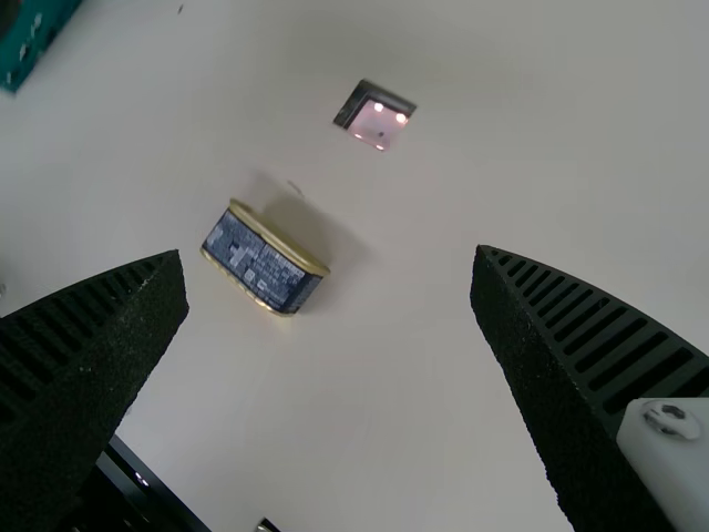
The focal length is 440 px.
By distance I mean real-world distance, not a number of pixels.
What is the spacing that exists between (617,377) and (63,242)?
20.73 inches

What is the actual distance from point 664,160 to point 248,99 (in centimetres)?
37.2

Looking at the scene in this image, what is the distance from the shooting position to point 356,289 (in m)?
0.376

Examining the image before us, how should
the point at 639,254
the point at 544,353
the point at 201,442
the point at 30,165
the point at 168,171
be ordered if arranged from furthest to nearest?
the point at 30,165, the point at 168,171, the point at 201,442, the point at 639,254, the point at 544,353

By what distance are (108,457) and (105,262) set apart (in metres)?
0.191

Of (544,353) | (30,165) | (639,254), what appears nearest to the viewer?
(544,353)

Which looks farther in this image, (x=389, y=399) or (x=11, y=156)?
(x=11, y=156)

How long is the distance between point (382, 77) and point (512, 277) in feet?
1.164

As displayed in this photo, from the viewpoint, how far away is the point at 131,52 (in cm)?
48.3

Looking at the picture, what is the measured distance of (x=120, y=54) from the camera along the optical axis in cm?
48.7

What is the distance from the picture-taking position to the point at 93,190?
462mm

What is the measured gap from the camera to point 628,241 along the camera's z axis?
0.333m

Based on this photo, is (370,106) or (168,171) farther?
(168,171)

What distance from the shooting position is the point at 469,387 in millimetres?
342

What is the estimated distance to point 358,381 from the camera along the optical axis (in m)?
0.362

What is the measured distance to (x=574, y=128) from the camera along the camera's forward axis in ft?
1.171

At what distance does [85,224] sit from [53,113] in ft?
0.493

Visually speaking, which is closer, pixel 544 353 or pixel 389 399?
pixel 544 353

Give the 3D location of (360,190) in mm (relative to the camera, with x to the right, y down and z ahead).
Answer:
(5, -68, 391)

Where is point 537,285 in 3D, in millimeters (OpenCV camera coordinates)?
(41, 4, 97)

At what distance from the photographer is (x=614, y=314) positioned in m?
0.082

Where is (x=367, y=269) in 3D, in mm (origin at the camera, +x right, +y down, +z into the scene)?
(10, 4, 377)

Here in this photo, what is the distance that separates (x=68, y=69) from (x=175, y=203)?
23.7cm
